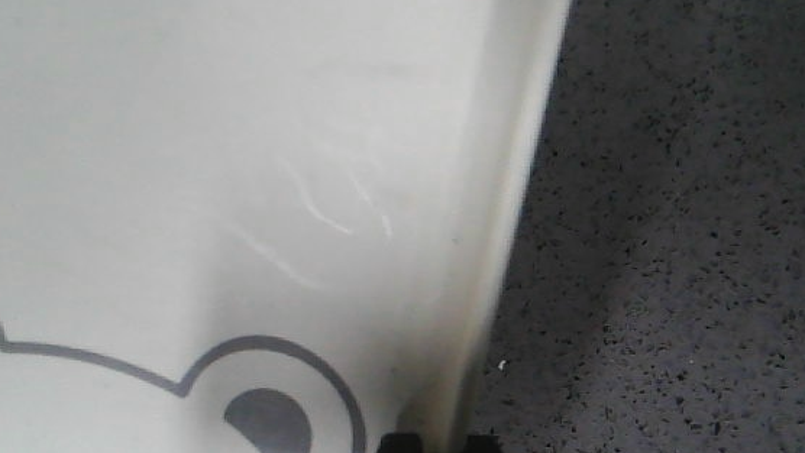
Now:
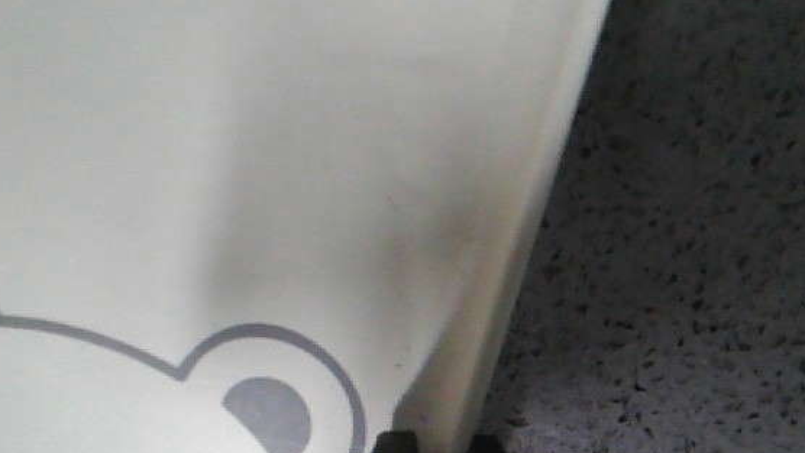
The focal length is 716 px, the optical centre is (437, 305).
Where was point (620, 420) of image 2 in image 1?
[568, 397]
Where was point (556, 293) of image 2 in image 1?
[529, 325]
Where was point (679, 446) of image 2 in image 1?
[602, 411]
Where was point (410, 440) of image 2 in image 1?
on the gripper
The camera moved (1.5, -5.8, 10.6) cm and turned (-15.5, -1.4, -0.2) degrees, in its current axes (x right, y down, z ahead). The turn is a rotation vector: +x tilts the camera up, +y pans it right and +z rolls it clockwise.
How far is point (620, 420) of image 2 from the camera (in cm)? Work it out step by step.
Match in image 1: (568, 397)
Lens distortion: small
Corrected for the turn = (568, 397) rotated by (15.5, 1.4, 0.2) degrees = (587, 203)
Shift in y = 203 - 420 = -217 px
Pixels from centre = 203 - 305 = -102 px
Depth = (focal length · move down - pixels from centre · move ahead) / shift = (716 · (-5.8) - (-102) · 10.6) / (-217) = (-4152.8 - (-1081.2)) / (-217) = -3071.6 / (-217) = 14.2 cm
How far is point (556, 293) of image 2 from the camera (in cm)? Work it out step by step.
Match in image 1: (529, 325)
Lens distortion: small
Corrected for the turn = (529, 325) rotated by (15.5, 1.4, 0.2) degrees = (550, 128)
Shift in y = 128 - 293 = -165 px
Pixels from centre = 128 - 305 = -177 px
Depth = (focal length · move down - pixels from centre · move ahead) / shift = (716 · (-5.8) - (-177) · 10.6) / (-165) = (-4152.8 - (-1876.2)) / (-165) = -2276.6 / (-165) = 13.8 cm
